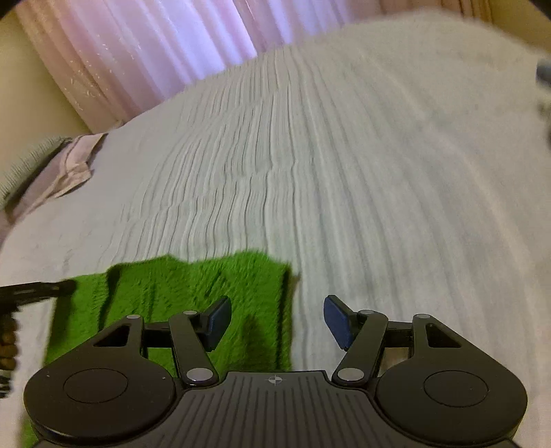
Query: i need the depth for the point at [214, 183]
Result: Maybe 30.3 cm.
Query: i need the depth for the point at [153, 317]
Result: Maybe 18.0 cm.
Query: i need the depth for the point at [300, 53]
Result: Maybe 52.2 cm.
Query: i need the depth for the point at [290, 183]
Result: Maybe 24.8 cm.
